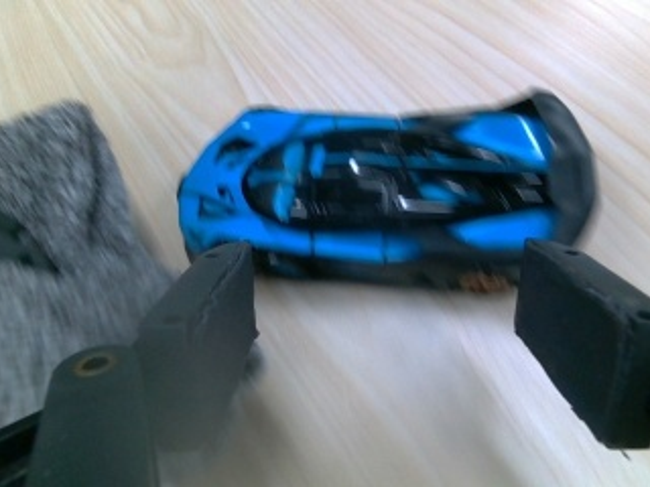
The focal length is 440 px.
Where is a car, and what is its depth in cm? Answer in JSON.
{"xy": [376, 199], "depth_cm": 14.9}
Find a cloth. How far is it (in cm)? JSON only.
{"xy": [15, 274], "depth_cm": 12.2}
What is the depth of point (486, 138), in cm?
15.4
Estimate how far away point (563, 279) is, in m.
0.08
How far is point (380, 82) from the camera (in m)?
0.21
